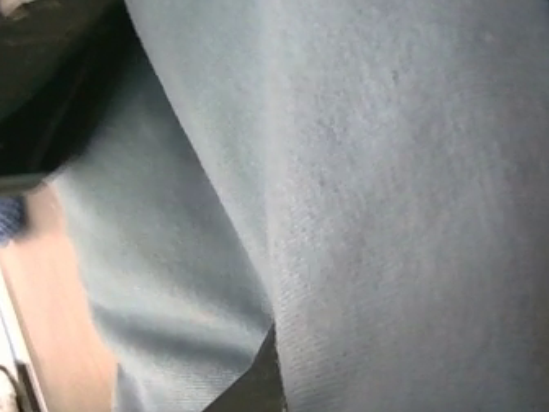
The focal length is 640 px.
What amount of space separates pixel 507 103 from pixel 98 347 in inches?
14.48

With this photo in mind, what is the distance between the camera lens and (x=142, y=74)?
0.182 m

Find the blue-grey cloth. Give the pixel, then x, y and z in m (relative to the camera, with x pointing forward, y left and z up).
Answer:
(396, 161), at (0.086, -0.017, 0.006)

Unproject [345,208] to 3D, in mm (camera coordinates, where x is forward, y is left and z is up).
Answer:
(87, -10, 0)

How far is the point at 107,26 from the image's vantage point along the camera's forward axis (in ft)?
0.573

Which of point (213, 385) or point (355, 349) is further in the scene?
point (213, 385)

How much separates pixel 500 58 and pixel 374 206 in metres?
0.027

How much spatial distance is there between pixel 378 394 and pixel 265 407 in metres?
0.018

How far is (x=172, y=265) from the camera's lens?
16.9 centimetres

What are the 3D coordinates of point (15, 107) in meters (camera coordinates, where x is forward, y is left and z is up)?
(0.149, 0.056, 0.021)

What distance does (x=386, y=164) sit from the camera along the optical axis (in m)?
0.087

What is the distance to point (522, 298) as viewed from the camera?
0.076 m

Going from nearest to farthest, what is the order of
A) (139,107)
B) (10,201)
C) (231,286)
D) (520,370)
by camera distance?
(520,370), (231,286), (139,107), (10,201)

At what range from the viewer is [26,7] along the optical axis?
0.161 metres

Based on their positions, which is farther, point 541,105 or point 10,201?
point 10,201

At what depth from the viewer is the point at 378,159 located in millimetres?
87

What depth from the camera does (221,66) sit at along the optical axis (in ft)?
0.397

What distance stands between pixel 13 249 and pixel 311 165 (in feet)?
2.069
